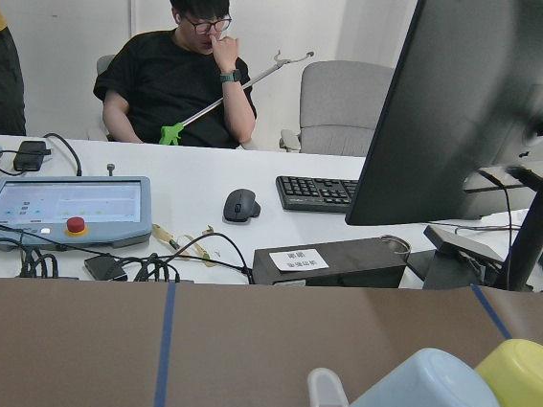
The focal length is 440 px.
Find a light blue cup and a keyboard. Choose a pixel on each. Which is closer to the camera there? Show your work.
Light blue cup: pixel (433, 401), depth ≈ 24.2 cm
Keyboard: pixel (301, 193), depth ≈ 96.9 cm
Compare the depths: 24.2 < 96.9
Closer: light blue cup
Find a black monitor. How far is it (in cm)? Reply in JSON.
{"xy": [463, 110], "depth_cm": 56.9}
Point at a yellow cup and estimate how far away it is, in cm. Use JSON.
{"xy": [511, 369], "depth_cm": 27.0}
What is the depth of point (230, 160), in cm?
112.1
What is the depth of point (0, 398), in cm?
39.3
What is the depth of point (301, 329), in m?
0.50
